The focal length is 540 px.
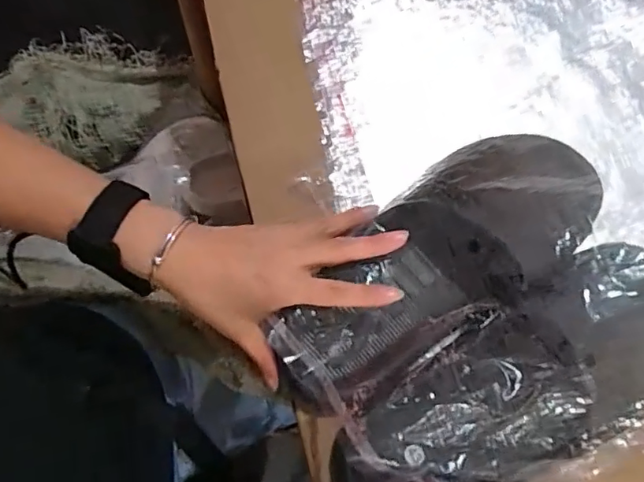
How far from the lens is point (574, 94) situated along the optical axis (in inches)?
18.10

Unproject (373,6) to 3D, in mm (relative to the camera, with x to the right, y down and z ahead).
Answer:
(45, -209, 476)

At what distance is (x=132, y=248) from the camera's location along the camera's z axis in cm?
35.1

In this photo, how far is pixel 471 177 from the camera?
386 mm

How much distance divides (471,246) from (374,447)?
140mm

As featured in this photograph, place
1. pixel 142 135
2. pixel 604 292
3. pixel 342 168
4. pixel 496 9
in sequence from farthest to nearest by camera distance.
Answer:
1. pixel 142 135
2. pixel 496 9
3. pixel 342 168
4. pixel 604 292

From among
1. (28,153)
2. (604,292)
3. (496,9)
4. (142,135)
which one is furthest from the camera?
(142,135)

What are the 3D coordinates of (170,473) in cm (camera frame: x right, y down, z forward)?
(-13.0, 19.9, 46.7)

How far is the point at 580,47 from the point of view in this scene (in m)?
0.469

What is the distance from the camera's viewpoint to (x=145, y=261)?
13.82 inches

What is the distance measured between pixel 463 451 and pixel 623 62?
35.4 cm

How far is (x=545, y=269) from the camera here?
334 millimetres

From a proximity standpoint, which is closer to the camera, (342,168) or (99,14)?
(342,168)

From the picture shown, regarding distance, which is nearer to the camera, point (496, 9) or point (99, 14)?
point (496, 9)

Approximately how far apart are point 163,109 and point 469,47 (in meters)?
0.404

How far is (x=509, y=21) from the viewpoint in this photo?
0.475 meters

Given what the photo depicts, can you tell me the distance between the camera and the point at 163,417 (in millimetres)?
468

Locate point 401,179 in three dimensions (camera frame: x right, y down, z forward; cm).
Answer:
(6.3, -4.9, 43.1)

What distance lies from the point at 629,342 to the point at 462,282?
9.9cm

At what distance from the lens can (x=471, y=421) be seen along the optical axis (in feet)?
1.042

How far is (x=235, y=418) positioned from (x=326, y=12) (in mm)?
392

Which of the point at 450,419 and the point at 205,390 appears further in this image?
the point at 205,390

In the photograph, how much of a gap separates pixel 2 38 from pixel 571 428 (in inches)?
33.79
